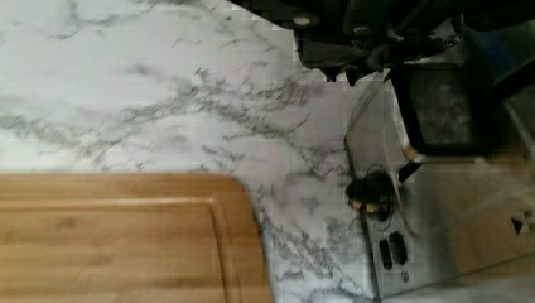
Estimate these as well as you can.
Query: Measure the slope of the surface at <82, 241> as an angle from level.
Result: 0°
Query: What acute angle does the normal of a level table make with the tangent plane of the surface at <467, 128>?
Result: 84°
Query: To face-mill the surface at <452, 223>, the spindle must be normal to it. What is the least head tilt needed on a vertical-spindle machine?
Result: 88°
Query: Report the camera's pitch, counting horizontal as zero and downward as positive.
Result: 62°
